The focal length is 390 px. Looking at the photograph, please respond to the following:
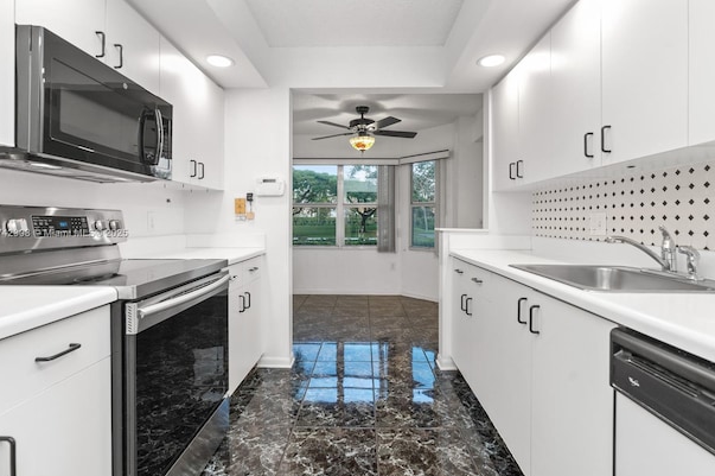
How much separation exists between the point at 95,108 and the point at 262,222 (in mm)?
1626

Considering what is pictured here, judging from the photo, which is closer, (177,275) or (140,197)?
(177,275)

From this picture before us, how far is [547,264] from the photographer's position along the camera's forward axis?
2095 mm

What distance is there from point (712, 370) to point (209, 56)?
272cm

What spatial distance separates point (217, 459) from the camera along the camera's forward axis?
1843 millimetres

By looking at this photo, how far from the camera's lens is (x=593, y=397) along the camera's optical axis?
1.10 m

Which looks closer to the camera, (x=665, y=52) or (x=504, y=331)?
(x=665, y=52)

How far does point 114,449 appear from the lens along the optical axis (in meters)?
1.19

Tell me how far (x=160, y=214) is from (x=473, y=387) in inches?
92.4

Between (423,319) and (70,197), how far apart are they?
364cm

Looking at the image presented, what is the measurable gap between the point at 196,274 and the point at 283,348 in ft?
4.87

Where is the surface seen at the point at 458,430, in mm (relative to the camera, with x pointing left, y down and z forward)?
(-547, 1043, 2114)

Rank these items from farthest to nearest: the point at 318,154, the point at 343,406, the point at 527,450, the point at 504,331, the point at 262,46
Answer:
the point at 318,154, the point at 262,46, the point at 343,406, the point at 504,331, the point at 527,450

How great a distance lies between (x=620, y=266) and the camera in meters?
1.91

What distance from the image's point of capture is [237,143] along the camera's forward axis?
3036mm

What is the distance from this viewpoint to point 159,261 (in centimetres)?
199

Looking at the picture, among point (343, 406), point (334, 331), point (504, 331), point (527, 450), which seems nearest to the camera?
point (527, 450)

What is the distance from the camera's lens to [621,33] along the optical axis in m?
1.44

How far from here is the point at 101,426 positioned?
1.14 metres

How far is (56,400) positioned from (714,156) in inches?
83.8

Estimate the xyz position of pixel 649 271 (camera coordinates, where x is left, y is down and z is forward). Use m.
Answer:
(-1.25, 0.14, 1.66)

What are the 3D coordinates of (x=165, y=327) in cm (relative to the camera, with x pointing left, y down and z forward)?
(71, 33, 143)
